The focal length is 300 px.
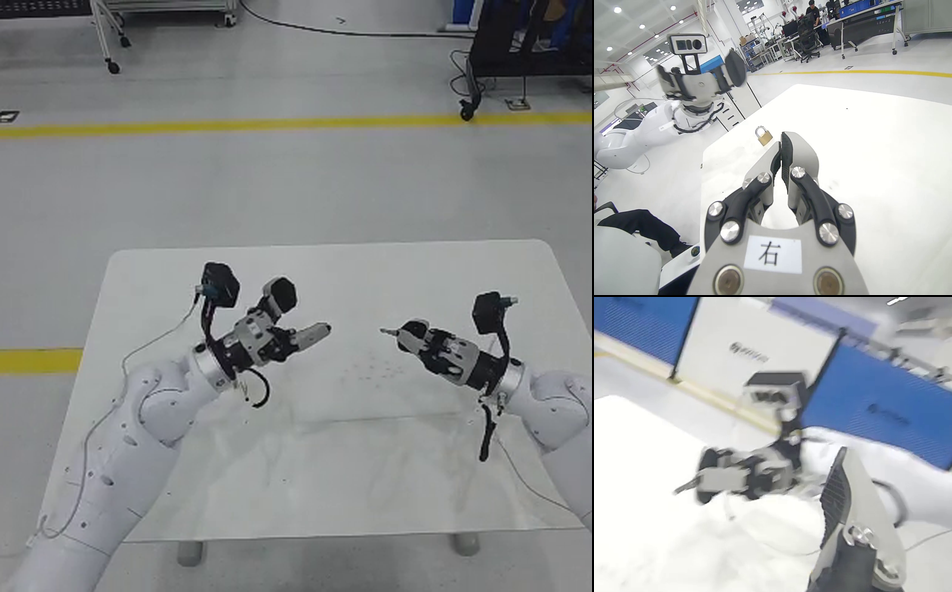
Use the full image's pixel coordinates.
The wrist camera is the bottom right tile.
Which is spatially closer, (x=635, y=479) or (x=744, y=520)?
(x=635, y=479)

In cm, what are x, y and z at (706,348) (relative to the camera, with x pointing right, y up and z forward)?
(-71.2, 104.6, 312.8)

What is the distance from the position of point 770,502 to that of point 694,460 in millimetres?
194

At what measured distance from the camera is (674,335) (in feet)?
10.165

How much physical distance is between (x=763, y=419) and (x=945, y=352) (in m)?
5.191

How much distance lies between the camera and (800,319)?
324.8cm

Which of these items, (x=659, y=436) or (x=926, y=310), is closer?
(x=659, y=436)

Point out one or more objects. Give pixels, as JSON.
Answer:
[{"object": "key", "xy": [685, 487]}]

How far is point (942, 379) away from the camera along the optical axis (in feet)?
10.834

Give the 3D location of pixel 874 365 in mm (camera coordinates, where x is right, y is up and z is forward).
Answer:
(961, 767, 3138)

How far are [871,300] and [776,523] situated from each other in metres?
7.984

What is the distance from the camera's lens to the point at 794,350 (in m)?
3.107

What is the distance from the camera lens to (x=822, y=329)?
10.222ft

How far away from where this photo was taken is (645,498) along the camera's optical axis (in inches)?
17.55

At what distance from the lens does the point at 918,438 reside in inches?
133.46

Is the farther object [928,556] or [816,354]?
[816,354]

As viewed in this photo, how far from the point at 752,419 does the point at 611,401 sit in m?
2.777

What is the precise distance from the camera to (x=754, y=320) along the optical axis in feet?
9.878
